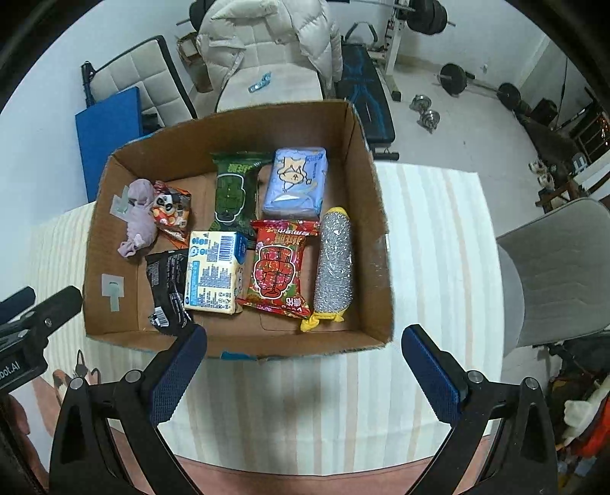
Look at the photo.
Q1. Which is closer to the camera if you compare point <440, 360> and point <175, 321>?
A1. point <440, 360>

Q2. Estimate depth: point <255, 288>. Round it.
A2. ~27 cm

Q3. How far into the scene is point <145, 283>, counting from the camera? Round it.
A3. ~30 cm

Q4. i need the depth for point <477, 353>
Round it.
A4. ~26 cm

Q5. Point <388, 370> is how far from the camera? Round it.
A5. ~27 cm

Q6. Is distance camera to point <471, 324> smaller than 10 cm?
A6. no

